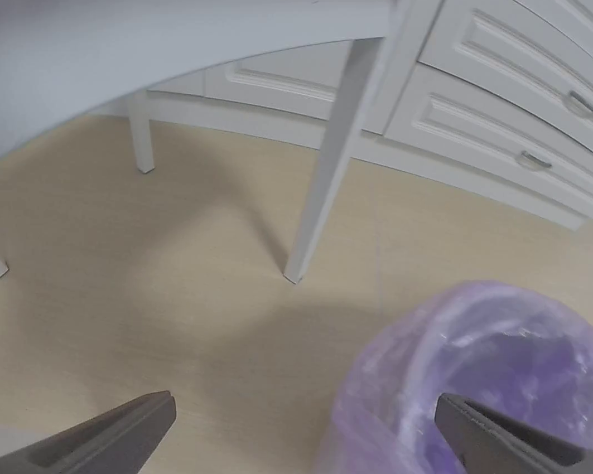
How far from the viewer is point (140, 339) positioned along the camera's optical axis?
344 mm

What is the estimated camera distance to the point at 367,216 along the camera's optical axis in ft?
1.879

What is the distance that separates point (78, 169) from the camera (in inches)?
20.12

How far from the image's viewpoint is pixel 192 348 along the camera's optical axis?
35.3 cm

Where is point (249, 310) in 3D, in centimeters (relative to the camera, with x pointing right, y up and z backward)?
(-6.8, -10.4, -40.2)

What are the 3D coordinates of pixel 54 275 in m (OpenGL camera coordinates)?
(-0.379, -0.055, -0.370)

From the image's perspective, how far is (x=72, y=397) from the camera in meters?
0.276

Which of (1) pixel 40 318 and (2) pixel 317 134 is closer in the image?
(1) pixel 40 318

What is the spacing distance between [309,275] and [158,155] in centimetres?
40.9

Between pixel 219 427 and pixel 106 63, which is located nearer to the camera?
pixel 106 63

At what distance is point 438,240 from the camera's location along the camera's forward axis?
0.570 m

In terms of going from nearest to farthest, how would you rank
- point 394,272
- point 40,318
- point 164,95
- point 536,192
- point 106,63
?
point 106,63 < point 40,318 < point 394,272 < point 164,95 < point 536,192

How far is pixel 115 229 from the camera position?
444 mm

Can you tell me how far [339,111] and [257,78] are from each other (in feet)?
1.307

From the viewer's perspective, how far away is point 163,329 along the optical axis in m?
0.360

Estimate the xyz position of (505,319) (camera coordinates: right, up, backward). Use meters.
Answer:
(0.176, -0.067, -0.204)

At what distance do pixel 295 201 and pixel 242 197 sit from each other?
103 mm

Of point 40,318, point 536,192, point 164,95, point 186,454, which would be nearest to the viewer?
point 186,454

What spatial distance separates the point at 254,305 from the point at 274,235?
0.448 feet

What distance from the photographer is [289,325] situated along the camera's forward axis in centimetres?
39.9

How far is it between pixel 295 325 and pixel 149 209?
325 mm

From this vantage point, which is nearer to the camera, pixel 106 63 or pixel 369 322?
pixel 106 63

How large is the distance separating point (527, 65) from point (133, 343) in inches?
32.61
